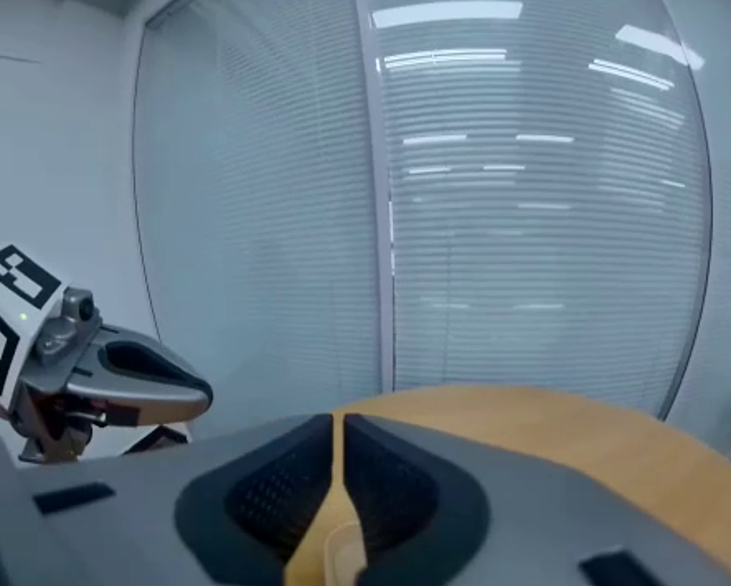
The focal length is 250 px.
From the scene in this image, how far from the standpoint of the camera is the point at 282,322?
2.511 feet

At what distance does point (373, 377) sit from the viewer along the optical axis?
29.70 inches

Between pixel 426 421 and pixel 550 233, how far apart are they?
0.531 metres

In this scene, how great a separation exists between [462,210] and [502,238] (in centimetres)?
11.9

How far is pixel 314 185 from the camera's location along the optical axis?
2.110 feet

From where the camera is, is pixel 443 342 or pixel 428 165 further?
pixel 443 342

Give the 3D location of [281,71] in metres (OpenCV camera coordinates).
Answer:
(-0.230, -0.664, 0.569)

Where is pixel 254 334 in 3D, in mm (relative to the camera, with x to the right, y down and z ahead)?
(-379, 144, 799)

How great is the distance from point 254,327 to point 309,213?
427 millimetres

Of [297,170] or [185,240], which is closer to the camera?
[297,170]

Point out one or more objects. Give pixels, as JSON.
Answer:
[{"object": "container", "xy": [340, 573]}]

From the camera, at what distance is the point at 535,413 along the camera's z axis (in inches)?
19.41

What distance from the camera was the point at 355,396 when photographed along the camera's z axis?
782 mm

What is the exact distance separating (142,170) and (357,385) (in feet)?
4.015

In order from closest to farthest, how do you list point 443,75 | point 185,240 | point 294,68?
point 443,75
point 294,68
point 185,240

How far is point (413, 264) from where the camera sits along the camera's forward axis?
64.7 cm

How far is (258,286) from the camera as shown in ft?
2.465

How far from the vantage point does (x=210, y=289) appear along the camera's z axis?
79.6 centimetres
